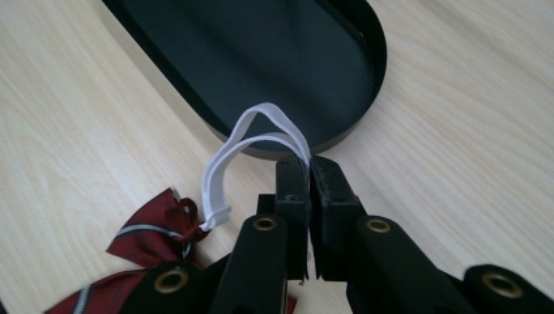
> Of point (344, 50) and point (199, 226), which one is farther from the camera?
Point (344, 50) is further away.
> Camera distance of point (400, 166)?
Approximately 0.214m.
> How far back from the lens is point (550, 113)?
Point (550, 113) sits about 0.222m away.
> depth of point (107, 114)
The depth is 0.230m.
